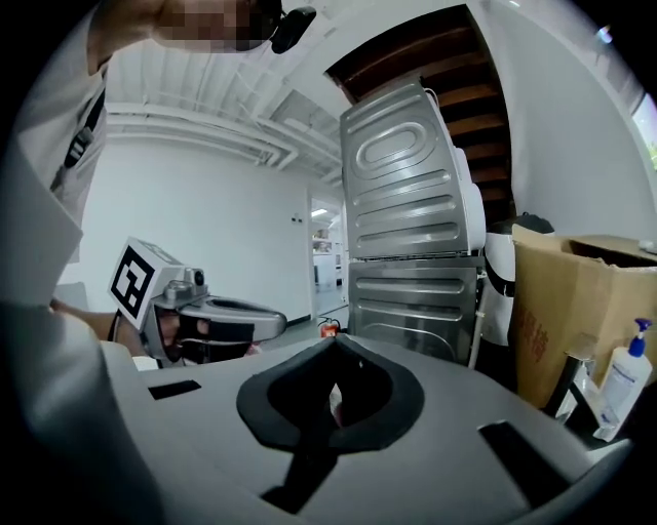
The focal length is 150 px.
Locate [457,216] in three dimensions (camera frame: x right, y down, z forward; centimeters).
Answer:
(38.3, -13.4, 39.8)

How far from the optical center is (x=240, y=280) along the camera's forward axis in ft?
5.16

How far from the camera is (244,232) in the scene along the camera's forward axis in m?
1.62

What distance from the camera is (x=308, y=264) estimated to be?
2.28 m

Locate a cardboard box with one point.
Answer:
[558, 308]

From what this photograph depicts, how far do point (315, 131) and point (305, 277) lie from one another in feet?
6.13

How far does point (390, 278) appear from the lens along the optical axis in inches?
21.96

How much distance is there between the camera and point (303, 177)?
2229 mm

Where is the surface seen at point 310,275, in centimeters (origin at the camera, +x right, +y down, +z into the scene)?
(-35.2, 23.4, 230.4)

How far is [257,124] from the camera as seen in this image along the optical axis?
124.1cm

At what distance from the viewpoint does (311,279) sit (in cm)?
231.0

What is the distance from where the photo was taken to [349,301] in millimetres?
691

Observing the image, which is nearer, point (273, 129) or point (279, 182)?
point (273, 129)

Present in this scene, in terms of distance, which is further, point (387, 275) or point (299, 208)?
point (299, 208)

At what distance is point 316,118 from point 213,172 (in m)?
1.35

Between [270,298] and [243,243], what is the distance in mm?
743

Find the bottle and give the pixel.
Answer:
[624,377]

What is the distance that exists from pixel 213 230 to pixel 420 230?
5.937ft

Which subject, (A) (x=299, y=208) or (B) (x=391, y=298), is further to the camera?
(A) (x=299, y=208)
